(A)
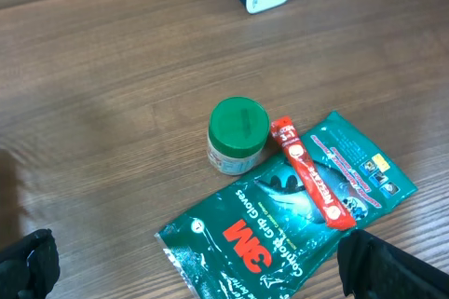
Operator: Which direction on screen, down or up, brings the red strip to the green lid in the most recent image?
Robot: up
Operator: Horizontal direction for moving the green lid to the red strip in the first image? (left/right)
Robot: right
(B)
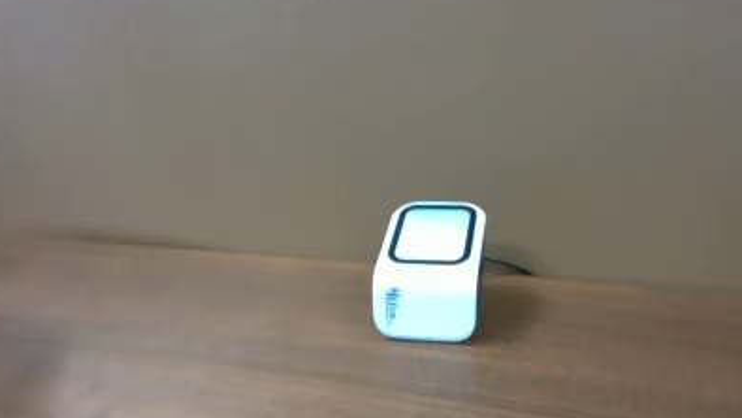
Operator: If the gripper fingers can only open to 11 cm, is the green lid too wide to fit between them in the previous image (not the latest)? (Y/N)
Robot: N.
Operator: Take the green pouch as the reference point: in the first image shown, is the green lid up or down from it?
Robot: up
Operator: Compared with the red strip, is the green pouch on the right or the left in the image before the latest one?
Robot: left
